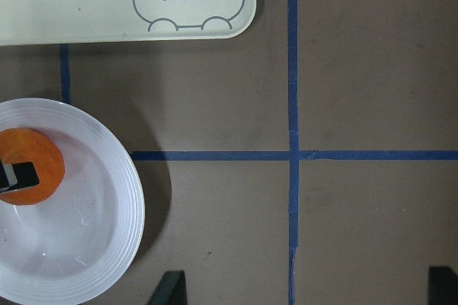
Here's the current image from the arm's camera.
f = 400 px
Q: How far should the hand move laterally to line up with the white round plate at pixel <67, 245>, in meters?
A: left by 0.239 meters
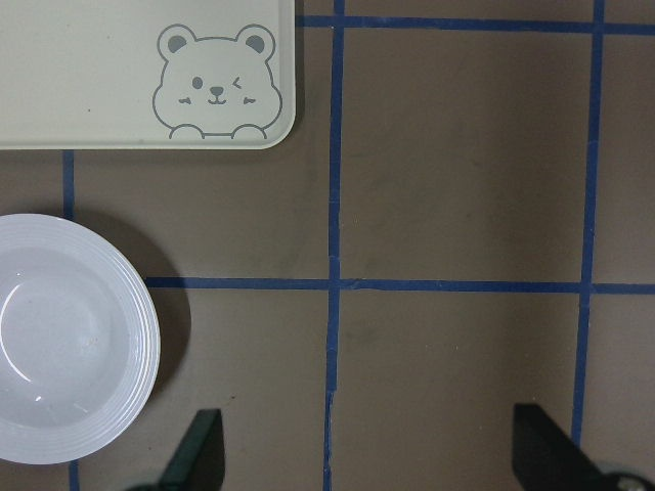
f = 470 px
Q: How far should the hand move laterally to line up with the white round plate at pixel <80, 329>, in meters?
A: left by 0.241 meters
